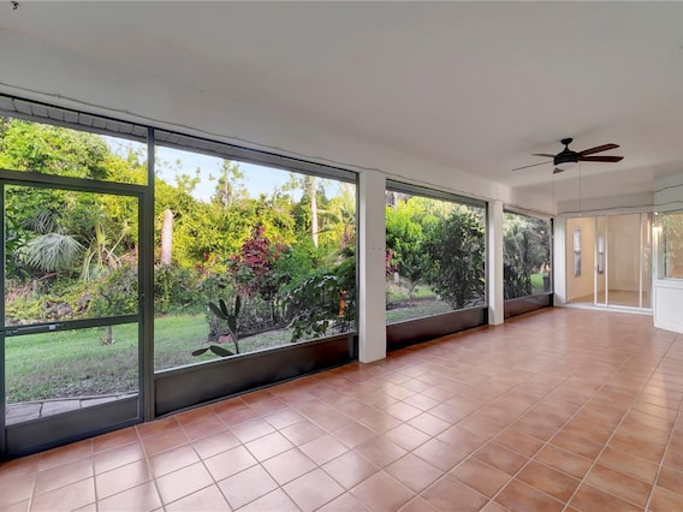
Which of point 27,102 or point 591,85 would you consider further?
point 591,85

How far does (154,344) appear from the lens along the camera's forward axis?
2.79 meters

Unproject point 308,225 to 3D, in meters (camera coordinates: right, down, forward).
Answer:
(-0.38, -0.36, 3.85)

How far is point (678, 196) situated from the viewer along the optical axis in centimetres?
548

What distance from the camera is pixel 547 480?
77.3 inches

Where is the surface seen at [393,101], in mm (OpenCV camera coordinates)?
(493, -1451, 3082)

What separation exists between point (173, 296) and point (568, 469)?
10.5ft

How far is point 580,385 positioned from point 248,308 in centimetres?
350

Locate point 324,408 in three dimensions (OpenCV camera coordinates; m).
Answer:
(-0.15, 1.36, 2.95)

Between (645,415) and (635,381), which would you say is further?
(635,381)

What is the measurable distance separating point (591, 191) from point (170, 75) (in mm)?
8353

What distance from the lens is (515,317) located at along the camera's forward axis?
699 cm

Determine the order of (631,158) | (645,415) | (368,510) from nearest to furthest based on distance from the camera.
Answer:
(368,510), (645,415), (631,158)

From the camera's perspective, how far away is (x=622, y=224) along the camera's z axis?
7.71 metres

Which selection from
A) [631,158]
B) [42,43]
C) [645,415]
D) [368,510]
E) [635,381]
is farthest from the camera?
[631,158]

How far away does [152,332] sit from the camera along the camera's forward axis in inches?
109

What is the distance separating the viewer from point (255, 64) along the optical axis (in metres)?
2.53

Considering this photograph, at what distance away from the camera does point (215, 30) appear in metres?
2.16

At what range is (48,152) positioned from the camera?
242 centimetres

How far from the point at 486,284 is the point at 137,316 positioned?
5.75m

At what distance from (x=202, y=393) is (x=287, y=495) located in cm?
152

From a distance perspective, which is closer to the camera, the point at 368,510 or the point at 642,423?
the point at 368,510

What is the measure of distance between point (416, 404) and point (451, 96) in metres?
2.82
